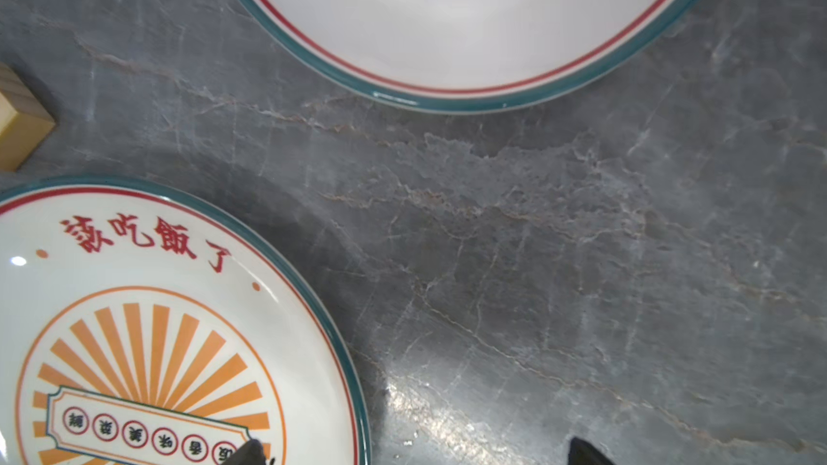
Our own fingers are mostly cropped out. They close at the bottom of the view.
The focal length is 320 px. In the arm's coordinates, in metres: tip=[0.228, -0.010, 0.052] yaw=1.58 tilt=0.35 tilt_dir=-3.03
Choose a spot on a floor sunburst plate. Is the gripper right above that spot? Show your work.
Floor sunburst plate: pixel (108, 350)
Going straight down, the gripper lands at: (419, 378)
Error right in the image ≈ -0.139 m
Error up in the image ≈ 0.011 m
Image right, in the arm's axes = (cos(yaw), sin(yaw)) = (cos(1.58), sin(1.58)) = (-0.009, 1.000)
Image up, in the arm's axes = (-sin(yaw), cos(yaw)) = (-1.000, -0.009)
Move = error right * image right + error up * image up = -0.139 * (-0.009, 1.000) + 0.011 * (-1.000, -0.009) = (-0.010, -0.139) m
Target = tip + move = (0.228, -0.010) + (-0.010, -0.139) = (0.218, -0.149) m
Distance to move = sqrt((-0.010)^2 + (-0.139)^2) = 0.139 m
Lined up (within 0.02 m)? 0.139 >= 0.02, so no
